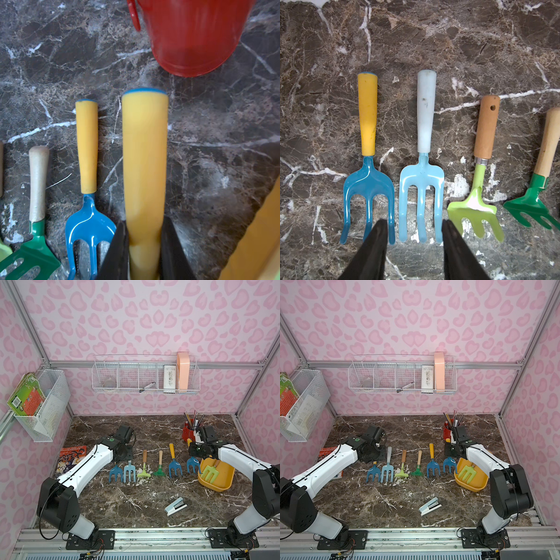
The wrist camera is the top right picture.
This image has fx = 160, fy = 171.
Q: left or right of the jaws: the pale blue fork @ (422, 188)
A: Right
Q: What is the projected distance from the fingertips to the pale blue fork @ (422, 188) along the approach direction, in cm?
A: 10.7 centimetres
